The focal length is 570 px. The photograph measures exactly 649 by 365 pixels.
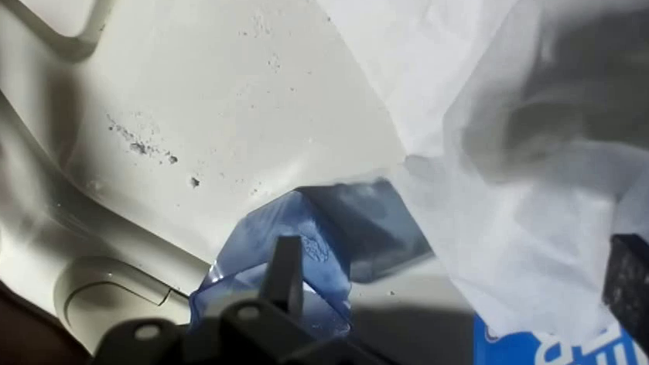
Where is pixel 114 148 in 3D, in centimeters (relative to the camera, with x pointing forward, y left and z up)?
(34.1, 12.4, 2.0)

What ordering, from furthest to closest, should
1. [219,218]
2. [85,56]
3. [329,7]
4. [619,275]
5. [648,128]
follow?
[219,218], [85,56], [329,7], [648,128], [619,275]

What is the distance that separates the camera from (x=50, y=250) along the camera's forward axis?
0.414 meters

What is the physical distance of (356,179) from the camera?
31.5 centimetres

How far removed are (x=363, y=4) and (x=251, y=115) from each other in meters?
0.090

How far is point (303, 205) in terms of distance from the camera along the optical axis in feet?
1.056

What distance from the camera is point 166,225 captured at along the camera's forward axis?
378 millimetres

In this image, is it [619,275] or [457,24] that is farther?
[457,24]

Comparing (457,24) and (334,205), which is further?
(334,205)

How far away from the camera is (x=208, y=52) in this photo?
284 millimetres

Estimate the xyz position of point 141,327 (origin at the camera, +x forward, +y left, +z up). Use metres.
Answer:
(0.108, 0.034, -0.027)

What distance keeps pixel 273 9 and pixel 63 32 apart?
0.441 ft

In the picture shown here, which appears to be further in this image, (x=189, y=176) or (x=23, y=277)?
(x=23, y=277)

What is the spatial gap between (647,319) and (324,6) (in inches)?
7.12

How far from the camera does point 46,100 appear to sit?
0.352 m

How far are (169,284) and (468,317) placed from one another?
0.696 ft

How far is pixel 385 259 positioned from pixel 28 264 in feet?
0.886

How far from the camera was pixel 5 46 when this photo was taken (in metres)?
0.360

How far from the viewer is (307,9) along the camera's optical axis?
257mm

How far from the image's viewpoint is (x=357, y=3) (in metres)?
0.248

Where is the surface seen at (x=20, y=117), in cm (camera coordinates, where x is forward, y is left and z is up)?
(37.7, 19.6, 4.2)

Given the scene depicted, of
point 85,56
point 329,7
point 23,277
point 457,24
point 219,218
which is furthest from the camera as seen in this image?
point 23,277
